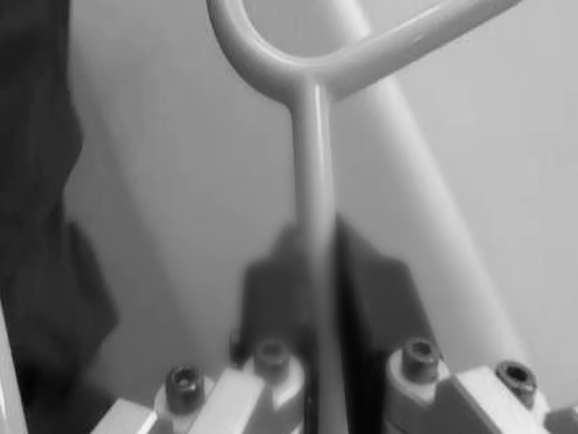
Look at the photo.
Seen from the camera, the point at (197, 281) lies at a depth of 0.613 meters.
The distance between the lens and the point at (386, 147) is 0.561 meters.
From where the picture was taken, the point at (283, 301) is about 0.102 meters away.
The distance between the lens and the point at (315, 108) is 0.126 meters.
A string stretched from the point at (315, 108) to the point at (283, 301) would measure 0.045 meters.
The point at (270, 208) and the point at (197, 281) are 0.131 meters apart.
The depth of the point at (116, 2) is 0.680 meters.
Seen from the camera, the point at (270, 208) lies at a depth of 0.591 meters.
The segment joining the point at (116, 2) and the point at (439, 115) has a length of 0.508 meters.
